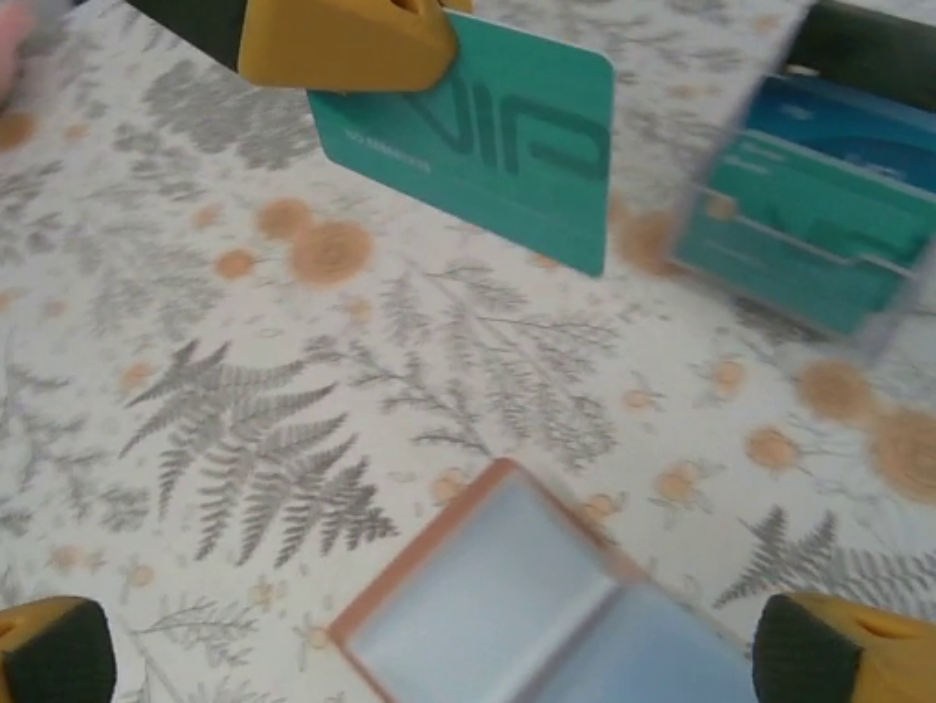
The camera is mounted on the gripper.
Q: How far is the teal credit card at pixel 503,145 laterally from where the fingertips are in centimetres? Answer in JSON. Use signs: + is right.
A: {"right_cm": 1.5}
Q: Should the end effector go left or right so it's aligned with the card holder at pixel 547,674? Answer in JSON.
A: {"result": "right"}
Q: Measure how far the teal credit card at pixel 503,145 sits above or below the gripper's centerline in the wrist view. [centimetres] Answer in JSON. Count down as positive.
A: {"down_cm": -4.8}
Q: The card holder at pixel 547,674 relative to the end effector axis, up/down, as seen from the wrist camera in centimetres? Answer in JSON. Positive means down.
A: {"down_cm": 14.7}
